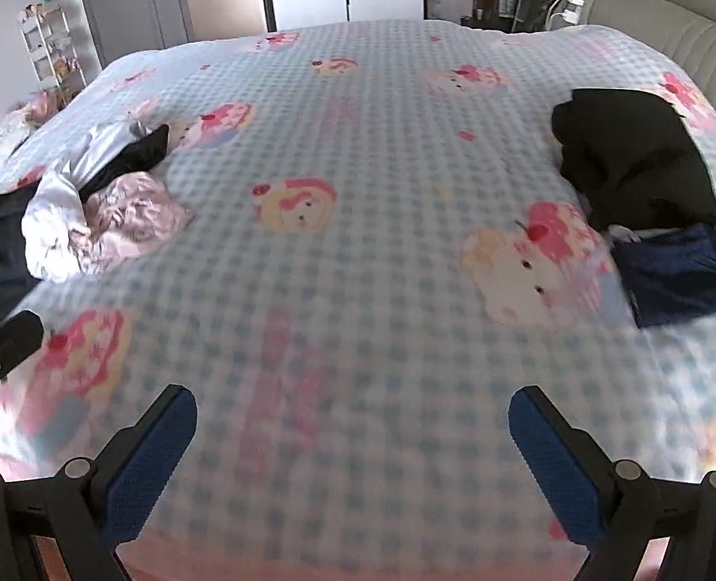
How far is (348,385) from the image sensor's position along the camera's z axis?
31.6 centimetres

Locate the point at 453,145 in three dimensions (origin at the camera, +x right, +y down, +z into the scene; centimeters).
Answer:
(15.4, -23.2, 56.5)

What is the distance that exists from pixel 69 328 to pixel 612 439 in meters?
0.561

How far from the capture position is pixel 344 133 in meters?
0.608

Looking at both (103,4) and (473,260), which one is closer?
(473,260)

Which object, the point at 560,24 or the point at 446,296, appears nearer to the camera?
the point at 446,296

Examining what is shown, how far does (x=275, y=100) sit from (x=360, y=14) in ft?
4.409

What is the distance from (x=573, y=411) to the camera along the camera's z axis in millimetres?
271

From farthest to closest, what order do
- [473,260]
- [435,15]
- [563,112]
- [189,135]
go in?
1. [435,15]
2. [189,135]
3. [563,112]
4. [473,260]

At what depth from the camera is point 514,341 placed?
0.330m

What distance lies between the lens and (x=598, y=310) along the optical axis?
34.3cm

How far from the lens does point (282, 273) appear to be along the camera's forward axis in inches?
15.85

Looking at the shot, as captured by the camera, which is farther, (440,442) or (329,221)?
(329,221)

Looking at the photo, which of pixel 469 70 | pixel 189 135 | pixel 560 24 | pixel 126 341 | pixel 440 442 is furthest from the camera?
pixel 560 24

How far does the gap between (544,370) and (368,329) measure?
16.6 cm

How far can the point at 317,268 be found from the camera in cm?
40.4

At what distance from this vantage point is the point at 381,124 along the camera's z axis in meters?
0.623

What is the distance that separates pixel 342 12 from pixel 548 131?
1.574m

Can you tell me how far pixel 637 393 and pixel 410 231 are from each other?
0.305 m

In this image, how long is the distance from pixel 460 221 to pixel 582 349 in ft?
0.702

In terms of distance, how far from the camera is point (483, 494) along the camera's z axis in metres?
0.245

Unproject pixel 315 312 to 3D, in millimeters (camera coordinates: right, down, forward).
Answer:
(-41, 21, 367)

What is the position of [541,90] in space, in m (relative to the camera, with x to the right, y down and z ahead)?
(0.399, -0.427, 0.671)
